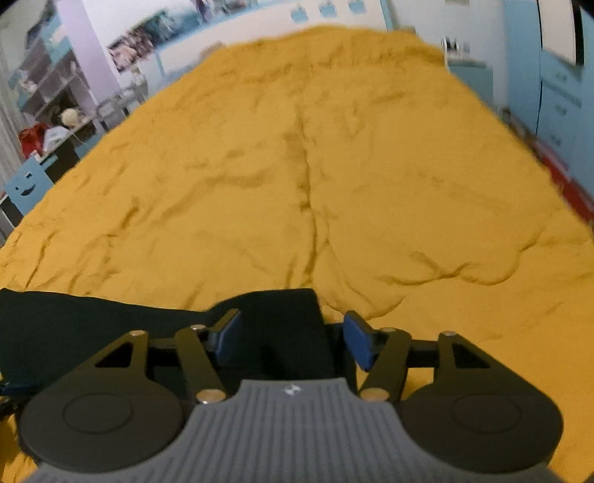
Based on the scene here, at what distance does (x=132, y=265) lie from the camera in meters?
0.291

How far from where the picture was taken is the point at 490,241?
0.177 m

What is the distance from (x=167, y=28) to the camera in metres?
1.267

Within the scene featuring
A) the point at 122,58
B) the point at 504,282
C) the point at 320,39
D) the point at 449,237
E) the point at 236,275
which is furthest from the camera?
the point at 122,58

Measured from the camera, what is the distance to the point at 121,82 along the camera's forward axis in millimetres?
1585

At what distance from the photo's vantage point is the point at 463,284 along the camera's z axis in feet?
0.535

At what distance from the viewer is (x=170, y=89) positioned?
3.440 feet

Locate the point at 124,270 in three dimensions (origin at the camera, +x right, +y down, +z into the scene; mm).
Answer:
(-207, 23, 290)

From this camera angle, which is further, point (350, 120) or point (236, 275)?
point (350, 120)

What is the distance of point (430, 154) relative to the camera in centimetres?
29.2

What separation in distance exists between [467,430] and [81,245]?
0.549 meters

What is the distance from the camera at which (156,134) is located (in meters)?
0.794

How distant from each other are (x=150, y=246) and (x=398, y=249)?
27.5 centimetres

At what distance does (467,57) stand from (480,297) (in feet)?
4.750

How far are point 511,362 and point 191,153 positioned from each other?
58.5cm

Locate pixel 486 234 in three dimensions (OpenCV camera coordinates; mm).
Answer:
(149, -13, 181)

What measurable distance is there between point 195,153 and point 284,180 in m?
0.290

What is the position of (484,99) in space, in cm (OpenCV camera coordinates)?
(93.2, -75.3, 99.2)

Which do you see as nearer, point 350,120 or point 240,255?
point 240,255

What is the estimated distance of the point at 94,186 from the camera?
2.047 feet

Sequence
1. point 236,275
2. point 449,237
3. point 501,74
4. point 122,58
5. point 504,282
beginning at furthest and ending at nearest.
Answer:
point 122,58 → point 501,74 → point 236,275 → point 449,237 → point 504,282

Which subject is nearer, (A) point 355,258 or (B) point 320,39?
(A) point 355,258

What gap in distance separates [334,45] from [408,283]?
1063 millimetres
